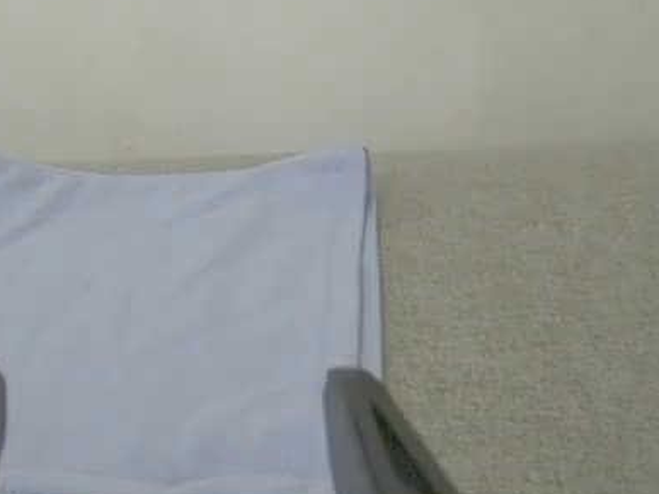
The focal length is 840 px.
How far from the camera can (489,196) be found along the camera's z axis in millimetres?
382

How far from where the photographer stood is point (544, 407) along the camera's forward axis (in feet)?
0.90

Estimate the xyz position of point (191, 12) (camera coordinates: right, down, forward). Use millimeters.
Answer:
(-82, -138, 495)

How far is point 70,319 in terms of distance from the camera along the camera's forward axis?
0.30m

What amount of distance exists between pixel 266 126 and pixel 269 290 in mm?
248

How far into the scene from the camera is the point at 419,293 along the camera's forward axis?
31.9cm

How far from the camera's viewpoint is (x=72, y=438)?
0.835ft

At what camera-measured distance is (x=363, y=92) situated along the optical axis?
0.53 m

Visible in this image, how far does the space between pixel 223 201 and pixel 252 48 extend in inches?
6.82

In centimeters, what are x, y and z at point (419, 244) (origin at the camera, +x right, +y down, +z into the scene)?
(3.4, 0.0, 34.8)

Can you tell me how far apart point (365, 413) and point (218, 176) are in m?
0.29

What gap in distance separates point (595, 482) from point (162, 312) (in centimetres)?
15.1

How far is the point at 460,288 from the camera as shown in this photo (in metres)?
0.32

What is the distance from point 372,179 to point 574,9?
19.2 centimetres

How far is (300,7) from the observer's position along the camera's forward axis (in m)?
0.50

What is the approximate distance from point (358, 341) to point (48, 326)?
11.2 centimetres

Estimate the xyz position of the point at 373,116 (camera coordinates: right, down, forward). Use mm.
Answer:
(25, -80, 542)

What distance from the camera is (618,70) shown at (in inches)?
20.65
